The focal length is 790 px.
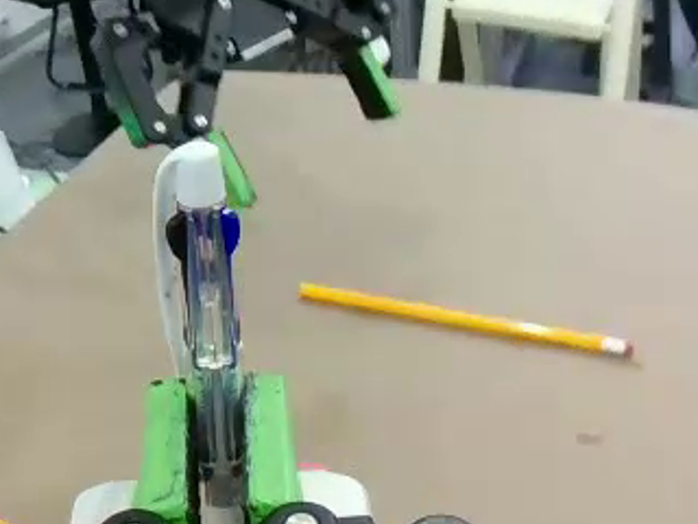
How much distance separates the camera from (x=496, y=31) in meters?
2.356

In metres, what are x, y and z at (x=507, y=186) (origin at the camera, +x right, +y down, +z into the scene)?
(0.109, -0.050, 0.531)

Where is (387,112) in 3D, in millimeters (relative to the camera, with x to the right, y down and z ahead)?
(20, -74, 390)

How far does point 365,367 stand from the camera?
40.1 cm

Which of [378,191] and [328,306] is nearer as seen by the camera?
[328,306]

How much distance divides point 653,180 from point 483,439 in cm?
26.8

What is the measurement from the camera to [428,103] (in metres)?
0.644

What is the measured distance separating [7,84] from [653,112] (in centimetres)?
289.1

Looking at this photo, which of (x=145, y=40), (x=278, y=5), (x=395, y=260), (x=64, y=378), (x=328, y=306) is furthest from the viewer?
(x=395, y=260)

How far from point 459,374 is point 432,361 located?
17mm

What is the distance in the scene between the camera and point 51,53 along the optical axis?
312.5cm

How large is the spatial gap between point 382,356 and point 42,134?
2.413m

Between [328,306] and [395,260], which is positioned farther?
[395,260]

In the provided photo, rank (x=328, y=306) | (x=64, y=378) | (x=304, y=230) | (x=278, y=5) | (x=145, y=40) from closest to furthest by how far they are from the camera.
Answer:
(x=145, y=40) < (x=278, y=5) < (x=64, y=378) < (x=328, y=306) < (x=304, y=230)

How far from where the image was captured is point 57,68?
9.825ft

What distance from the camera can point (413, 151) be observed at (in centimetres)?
58.0

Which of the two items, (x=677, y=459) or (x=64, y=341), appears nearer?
(x=677, y=459)

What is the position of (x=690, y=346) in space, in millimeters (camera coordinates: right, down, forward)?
(185, 44, 397)

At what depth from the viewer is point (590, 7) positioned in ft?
4.742

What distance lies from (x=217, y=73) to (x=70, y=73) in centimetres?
289.7

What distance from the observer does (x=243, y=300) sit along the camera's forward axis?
0.450 m

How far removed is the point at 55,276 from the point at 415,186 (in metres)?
0.247

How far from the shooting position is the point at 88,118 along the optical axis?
257.7 centimetres
